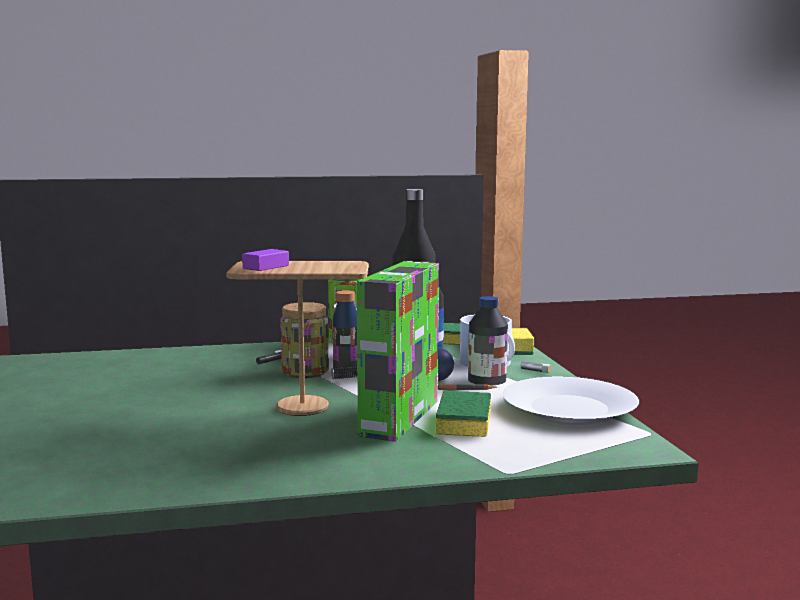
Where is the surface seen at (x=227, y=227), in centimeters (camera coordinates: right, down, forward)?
(-36.8, -15.5, 183.6)

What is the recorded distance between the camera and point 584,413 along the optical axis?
4.077ft

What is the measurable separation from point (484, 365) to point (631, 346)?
12.912 feet

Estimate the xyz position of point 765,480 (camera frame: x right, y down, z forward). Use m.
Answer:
(1.361, 0.672, 3.203)

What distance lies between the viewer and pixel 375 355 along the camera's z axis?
3.699 feet

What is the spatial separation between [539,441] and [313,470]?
0.307 meters

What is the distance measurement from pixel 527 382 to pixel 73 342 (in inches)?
39.70

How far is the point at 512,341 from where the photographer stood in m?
1.444

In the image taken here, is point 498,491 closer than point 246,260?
Yes

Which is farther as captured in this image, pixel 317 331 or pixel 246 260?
pixel 317 331

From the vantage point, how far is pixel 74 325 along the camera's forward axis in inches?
71.27

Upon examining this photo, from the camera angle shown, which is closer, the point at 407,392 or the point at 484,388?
the point at 407,392

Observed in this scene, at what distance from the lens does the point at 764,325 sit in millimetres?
5648

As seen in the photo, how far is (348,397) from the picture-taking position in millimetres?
1328

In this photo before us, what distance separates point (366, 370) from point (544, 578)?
1.621 m

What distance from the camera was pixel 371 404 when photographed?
45.01 inches

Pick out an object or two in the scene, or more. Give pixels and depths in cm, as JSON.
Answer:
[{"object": "pencil", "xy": [466, 387], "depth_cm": 136.0}, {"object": "battery", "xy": [535, 366], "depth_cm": 146.4}]

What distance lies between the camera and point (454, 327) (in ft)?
5.449
